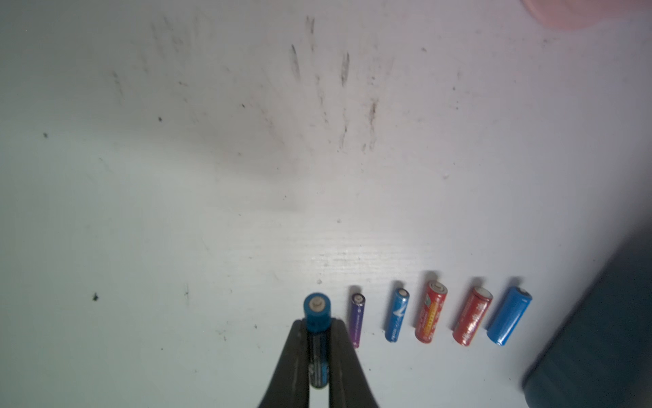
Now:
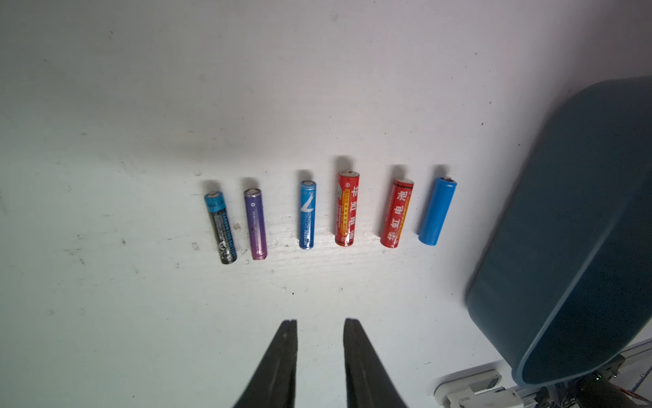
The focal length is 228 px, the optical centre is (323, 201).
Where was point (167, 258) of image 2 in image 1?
[282, 339]
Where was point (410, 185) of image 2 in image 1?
[489, 299]
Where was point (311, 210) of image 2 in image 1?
[402, 315]
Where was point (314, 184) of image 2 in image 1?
[407, 293]
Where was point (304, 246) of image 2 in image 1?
[391, 340]
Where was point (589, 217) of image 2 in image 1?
out of view
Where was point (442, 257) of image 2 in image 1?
[506, 349]
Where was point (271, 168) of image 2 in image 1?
[373, 278]
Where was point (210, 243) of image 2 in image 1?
hidden
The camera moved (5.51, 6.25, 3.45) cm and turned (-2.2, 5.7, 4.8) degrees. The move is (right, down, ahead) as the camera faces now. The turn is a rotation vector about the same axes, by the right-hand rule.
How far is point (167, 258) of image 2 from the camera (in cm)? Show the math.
In image 1: (282, 339)
Lens distortion: small, but non-square pixels can throw off triangulation
Estimated depth ~ 14.0 cm
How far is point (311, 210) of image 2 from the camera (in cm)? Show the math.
In image 1: (402, 315)
Lens distortion: small, but non-square pixels can throw off triangulation
Estimated depth ~ 14.3 cm
